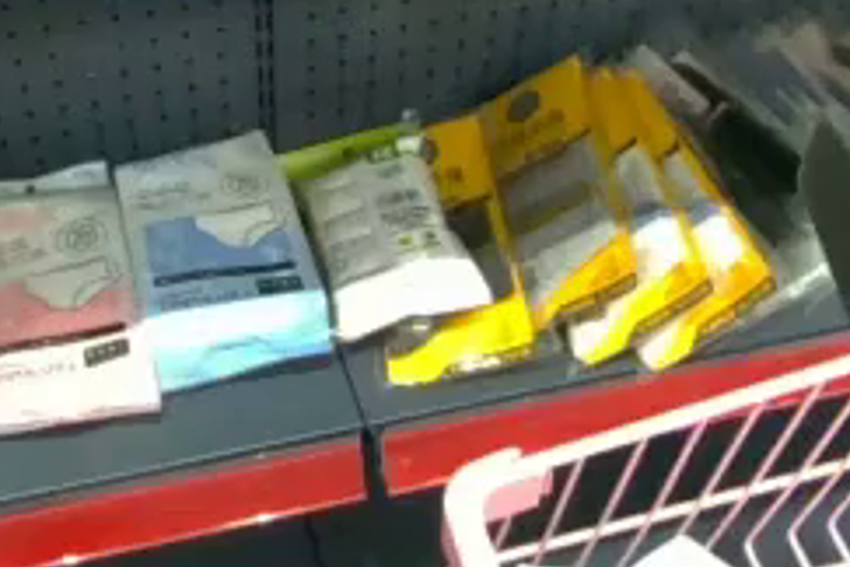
**Hey, can you tell me if the wipes pack is wider than 5 centimeters?**
Yep

**Which side of the image should the wipes pack move toward to become horizontally centred?**
Right

